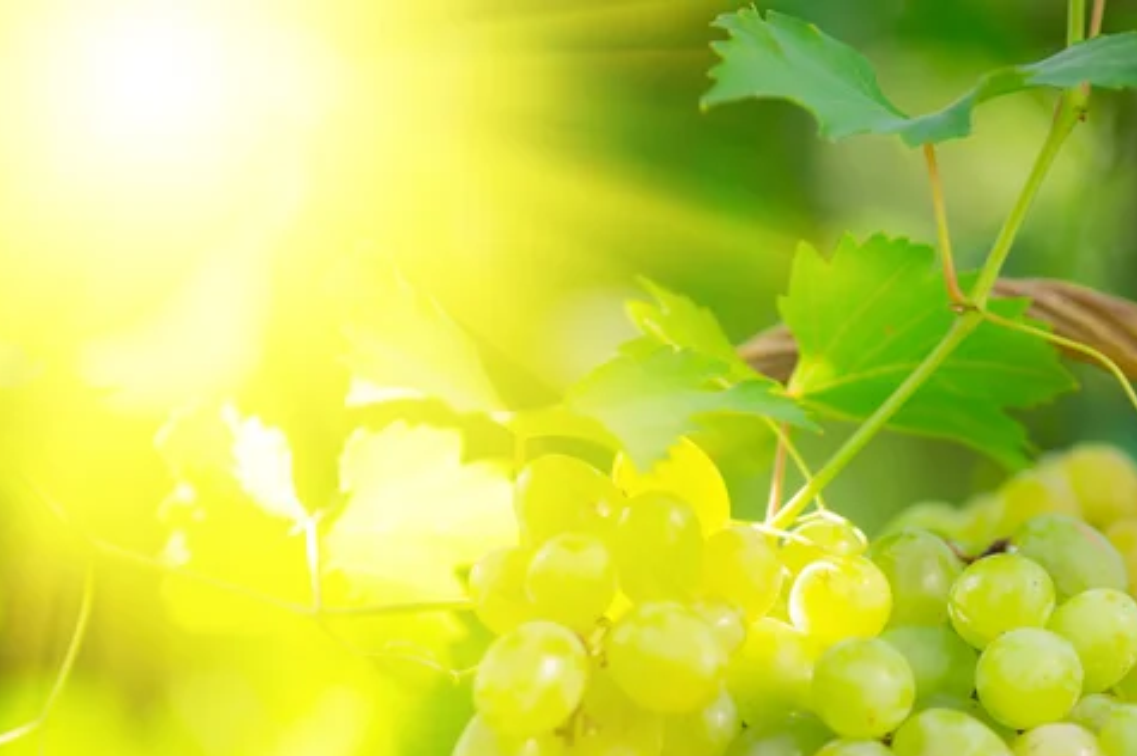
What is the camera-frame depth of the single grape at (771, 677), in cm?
101.3
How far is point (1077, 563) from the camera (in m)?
1.049
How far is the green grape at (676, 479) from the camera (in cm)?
103.2
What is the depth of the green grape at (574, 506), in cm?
101.2
